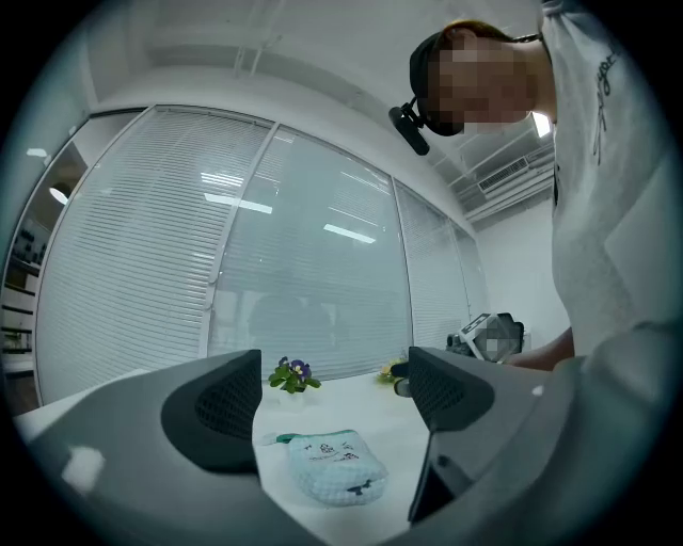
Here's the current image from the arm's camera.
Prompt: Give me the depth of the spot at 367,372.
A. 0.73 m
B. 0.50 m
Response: A

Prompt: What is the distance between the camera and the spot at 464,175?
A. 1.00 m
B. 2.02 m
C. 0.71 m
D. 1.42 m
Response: B

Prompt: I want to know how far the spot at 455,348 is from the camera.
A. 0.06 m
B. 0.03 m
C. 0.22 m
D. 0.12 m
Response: C

